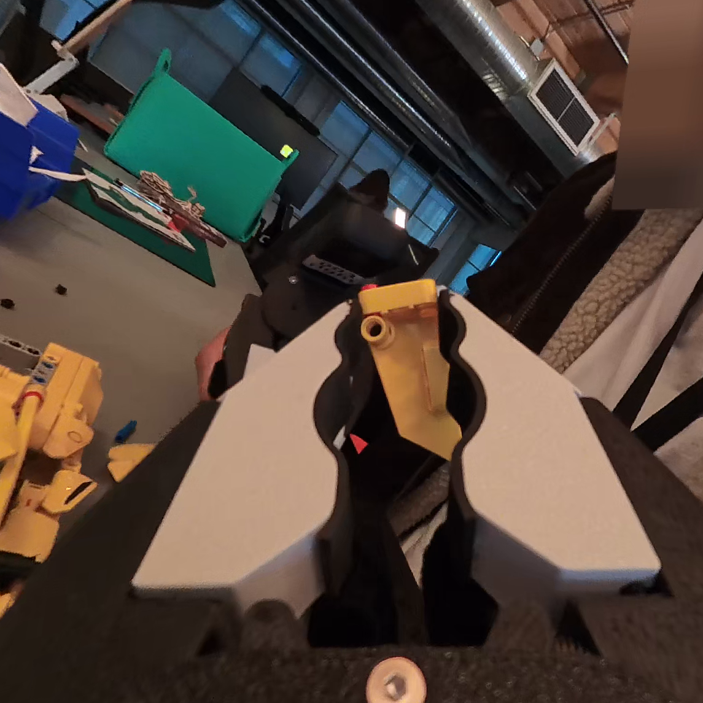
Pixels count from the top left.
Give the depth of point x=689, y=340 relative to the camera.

280 mm

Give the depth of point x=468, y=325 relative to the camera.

115 mm

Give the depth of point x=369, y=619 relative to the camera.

264 mm

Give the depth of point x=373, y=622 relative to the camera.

261 mm

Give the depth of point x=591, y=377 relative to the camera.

321 mm

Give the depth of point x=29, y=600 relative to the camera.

67 mm

